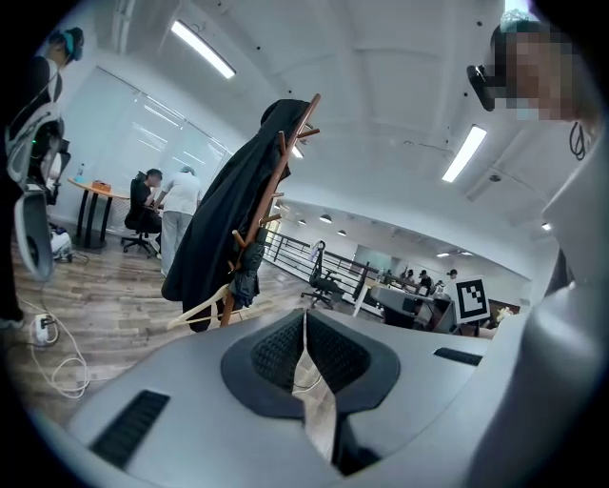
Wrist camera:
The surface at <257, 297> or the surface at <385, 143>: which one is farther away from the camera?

surface at <385, 143>

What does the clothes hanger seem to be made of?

Light-coloured wood

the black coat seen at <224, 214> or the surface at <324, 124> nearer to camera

black coat seen at <224, 214>

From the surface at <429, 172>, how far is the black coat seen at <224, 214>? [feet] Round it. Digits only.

13

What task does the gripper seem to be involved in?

Probably handling clothes or a hanger

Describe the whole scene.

A wide-angle camera looks past a grey and black gripper into a bright, white-walled room with a wood-look floor. Dark clothing and a hanger are on a rack in the middle, and several people are around the room, some near tables. Long ceiling lights run overhead, and there are office chairs and desks further back.

